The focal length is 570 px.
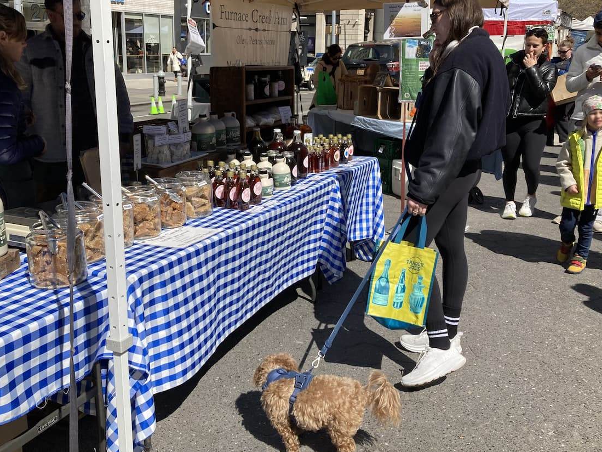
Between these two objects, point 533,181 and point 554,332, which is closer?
point 554,332

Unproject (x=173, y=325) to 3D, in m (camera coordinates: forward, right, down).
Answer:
(2.44, -0.55, 0.43)

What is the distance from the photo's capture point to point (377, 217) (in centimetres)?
460

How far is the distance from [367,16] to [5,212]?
33338 mm

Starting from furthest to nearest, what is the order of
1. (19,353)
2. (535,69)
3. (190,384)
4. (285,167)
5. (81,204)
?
(535,69) → (285,167) → (190,384) → (81,204) → (19,353)

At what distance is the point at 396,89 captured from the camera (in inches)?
266

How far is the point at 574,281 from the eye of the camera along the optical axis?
179 inches

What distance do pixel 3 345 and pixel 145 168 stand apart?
196 cm

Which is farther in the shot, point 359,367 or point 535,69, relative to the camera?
point 535,69

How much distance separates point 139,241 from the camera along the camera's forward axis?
2567 mm

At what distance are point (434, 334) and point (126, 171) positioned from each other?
199 centimetres

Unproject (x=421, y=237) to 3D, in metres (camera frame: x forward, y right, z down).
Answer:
(2.69, 0.57, 0.05)

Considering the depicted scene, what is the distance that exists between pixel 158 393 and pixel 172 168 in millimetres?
1525

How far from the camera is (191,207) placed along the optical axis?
294 centimetres

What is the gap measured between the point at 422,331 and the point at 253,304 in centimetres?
101

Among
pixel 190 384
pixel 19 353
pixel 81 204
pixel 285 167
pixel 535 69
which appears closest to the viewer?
pixel 19 353

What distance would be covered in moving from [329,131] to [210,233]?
566 cm

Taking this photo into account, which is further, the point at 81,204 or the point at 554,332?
the point at 554,332

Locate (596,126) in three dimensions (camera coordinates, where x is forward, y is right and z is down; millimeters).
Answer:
(4400, 2274, -765)

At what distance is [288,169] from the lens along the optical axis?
3.55 m

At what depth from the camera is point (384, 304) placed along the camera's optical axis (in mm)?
2739

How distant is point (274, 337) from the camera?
3.52 m

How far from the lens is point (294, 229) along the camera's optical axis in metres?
3.45
